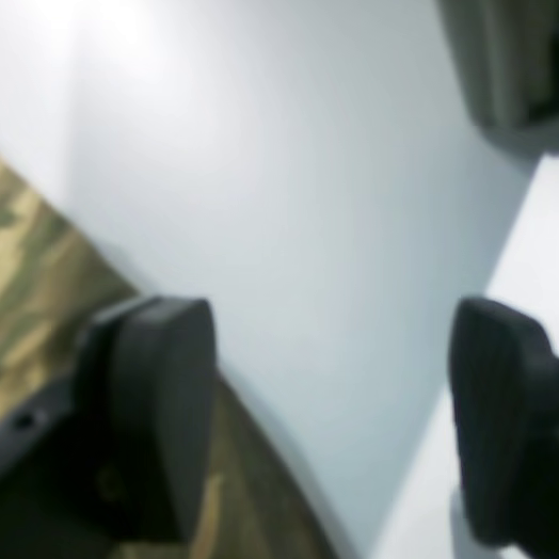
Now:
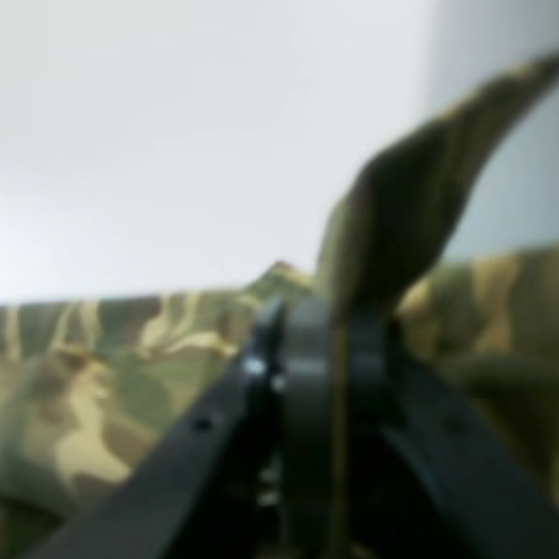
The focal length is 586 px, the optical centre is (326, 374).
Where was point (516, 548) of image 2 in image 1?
on the gripper
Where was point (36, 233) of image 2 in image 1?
out of view
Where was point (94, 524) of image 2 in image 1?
on the gripper
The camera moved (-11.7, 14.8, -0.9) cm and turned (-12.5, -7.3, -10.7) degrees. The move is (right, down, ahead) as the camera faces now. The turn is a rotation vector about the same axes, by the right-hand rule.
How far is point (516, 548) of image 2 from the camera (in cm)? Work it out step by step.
In image 1: it moves with the camera, so can't triangulate
Depth by eye ≈ 6.2 cm
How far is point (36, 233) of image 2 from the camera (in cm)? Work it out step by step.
In image 1: out of view, so can't triangulate
Depth by eye ≈ 32.4 cm
